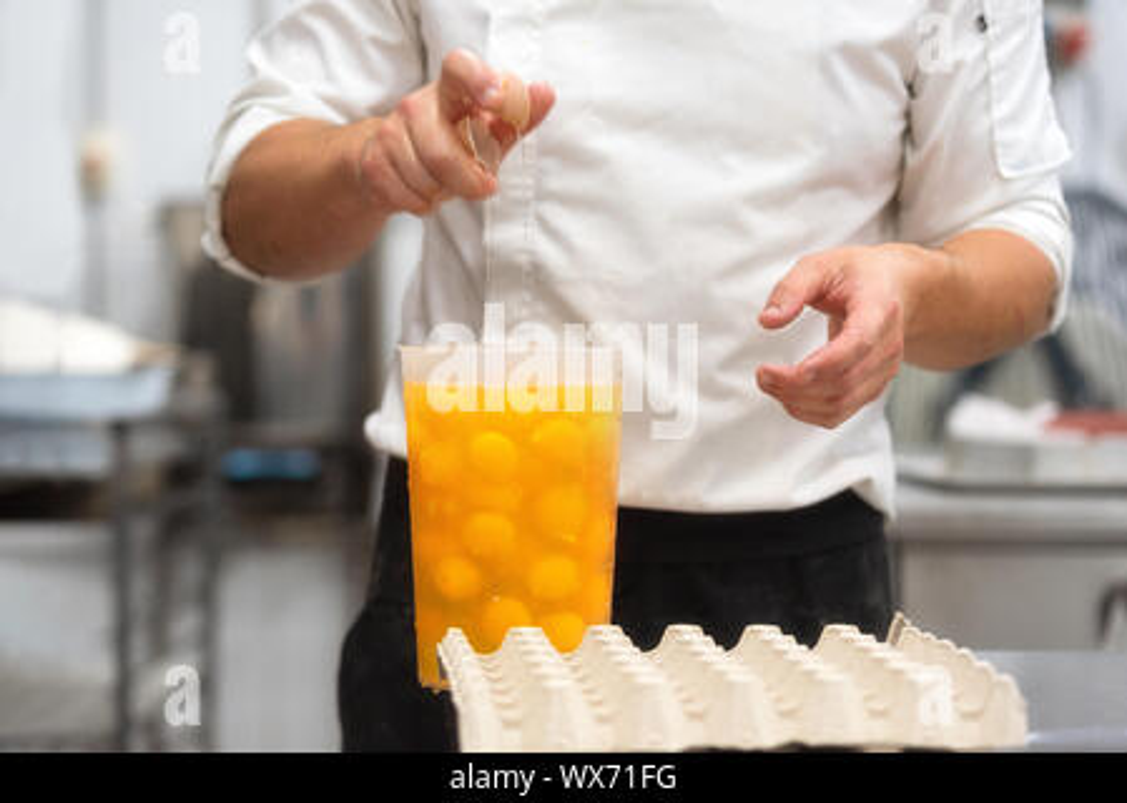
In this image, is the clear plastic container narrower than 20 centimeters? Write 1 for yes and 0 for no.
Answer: 1
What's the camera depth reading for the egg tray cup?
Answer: 105.9 centimeters
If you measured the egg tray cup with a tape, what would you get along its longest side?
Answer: 29.6 centimeters
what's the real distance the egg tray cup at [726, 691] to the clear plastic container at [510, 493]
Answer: 26.5 centimeters
